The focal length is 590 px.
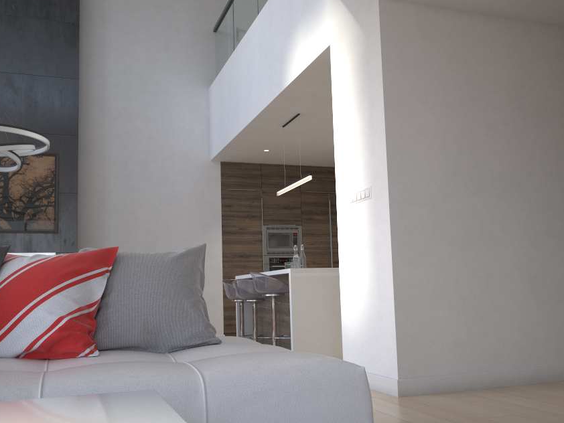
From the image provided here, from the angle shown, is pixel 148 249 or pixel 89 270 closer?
pixel 89 270

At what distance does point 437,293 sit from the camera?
3.69m

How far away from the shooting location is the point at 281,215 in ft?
28.1

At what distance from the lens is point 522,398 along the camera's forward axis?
3.33 m

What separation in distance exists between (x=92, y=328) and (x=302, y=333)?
332 centimetres

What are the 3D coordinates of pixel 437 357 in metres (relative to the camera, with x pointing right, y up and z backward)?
(0.95, -0.90, -3.63)

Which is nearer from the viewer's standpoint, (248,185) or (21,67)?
(21,67)

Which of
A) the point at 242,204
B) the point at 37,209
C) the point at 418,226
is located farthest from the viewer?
the point at 242,204

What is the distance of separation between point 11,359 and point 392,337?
2.27 meters

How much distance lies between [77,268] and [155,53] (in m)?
6.63

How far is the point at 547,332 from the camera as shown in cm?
394

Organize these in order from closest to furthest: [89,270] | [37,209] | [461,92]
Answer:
[89,270]
[461,92]
[37,209]

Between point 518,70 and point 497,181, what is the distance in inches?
32.7

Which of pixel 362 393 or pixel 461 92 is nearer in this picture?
pixel 362 393

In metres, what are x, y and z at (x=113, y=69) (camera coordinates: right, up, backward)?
(-2.27, 1.91, -8.04)

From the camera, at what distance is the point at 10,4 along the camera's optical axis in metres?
7.39

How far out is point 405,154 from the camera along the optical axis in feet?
12.3

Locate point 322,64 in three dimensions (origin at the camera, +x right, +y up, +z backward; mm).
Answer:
(335, 1214, -4940)

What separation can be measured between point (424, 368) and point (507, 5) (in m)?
2.46

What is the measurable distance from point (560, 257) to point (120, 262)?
308cm

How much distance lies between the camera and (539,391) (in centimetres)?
353

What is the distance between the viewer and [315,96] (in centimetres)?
572

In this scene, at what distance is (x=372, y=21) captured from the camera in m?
3.91
